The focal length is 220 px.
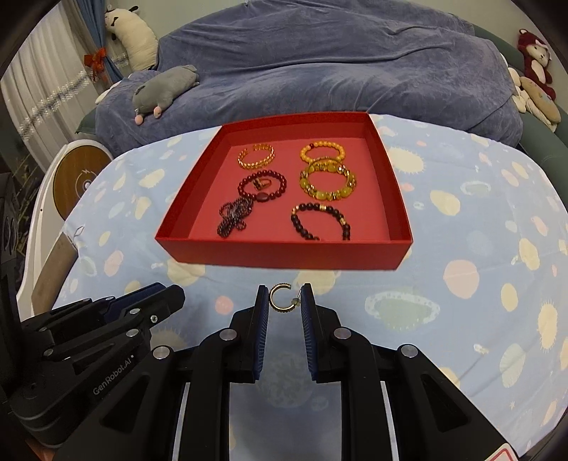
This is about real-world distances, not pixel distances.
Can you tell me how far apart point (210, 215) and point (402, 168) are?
0.270 m

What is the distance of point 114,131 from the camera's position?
0.835m

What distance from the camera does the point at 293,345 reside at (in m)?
0.171

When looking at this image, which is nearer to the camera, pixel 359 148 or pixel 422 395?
pixel 422 395

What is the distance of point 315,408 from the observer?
13.6 cm

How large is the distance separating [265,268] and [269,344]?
0.074 metres

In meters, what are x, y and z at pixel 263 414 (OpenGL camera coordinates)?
(-0.018, -0.145, -0.138)

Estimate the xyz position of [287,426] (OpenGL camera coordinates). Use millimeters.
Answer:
(2, -152, -129)

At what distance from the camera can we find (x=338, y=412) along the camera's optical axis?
131 millimetres

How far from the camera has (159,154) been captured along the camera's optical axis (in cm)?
43.0

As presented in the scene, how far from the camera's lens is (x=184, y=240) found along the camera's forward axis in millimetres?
190

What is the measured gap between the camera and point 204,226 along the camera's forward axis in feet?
0.863

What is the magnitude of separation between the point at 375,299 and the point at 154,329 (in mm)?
226

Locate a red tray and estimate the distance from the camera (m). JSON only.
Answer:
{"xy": [280, 254], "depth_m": 0.187}

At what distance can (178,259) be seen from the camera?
0.230 meters

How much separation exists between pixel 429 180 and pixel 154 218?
398 millimetres

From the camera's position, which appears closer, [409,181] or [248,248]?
[248,248]

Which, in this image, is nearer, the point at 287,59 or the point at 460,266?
the point at 460,266
